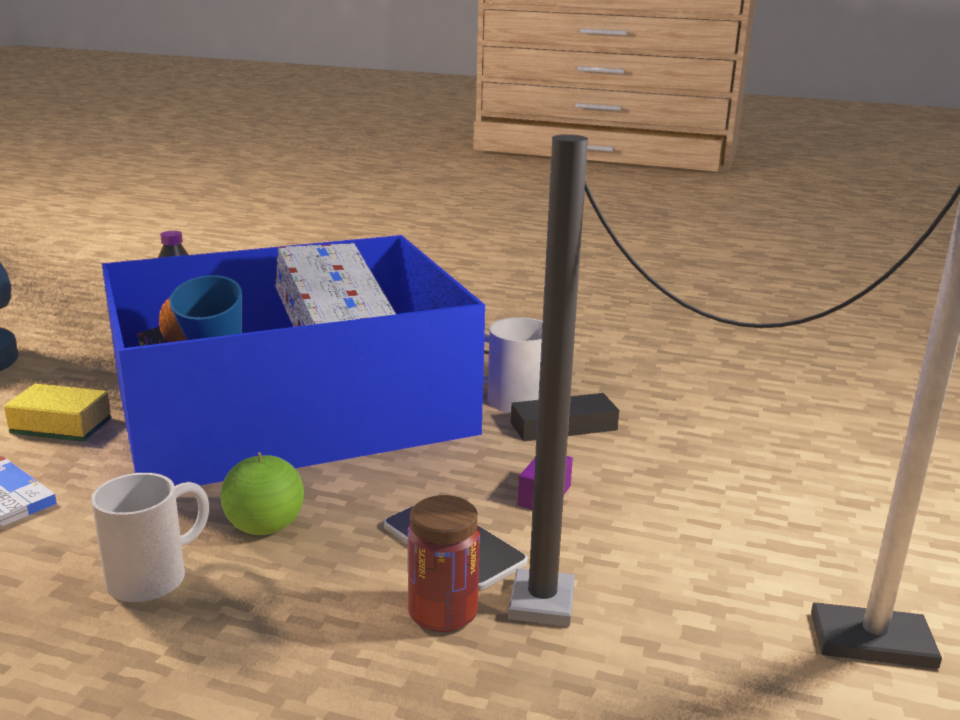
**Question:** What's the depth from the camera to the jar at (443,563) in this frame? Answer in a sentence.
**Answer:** The camera is 80.3 centimetres from the jar at (443,563).

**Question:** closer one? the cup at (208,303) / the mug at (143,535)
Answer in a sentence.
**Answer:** The mug is closest.

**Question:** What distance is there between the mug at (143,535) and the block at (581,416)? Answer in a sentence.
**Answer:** They're about 53.9 centimetres apart.

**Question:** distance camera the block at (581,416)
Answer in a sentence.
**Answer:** The camera is 117.1 centimetres from the block at (581,416).

